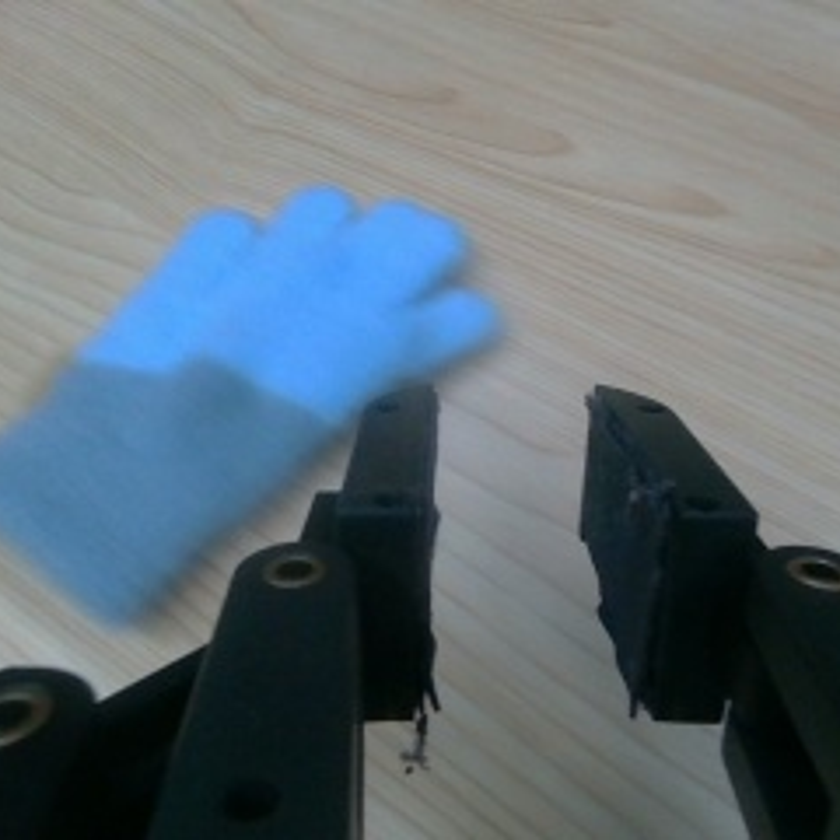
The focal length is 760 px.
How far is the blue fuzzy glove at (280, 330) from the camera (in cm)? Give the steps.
True size ≈ 12.8 cm
Edge pixels: (10, 541), (430, 214)
Size in the image = √((430 − 10)² + (541 − 214)²) = 532 px
Depth = focal length × true size ÷ size in the image = 760 × 12.8 ÷ 532 = 18.3 cm
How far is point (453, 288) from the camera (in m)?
0.198
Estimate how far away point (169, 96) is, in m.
0.246
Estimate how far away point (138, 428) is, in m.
0.167
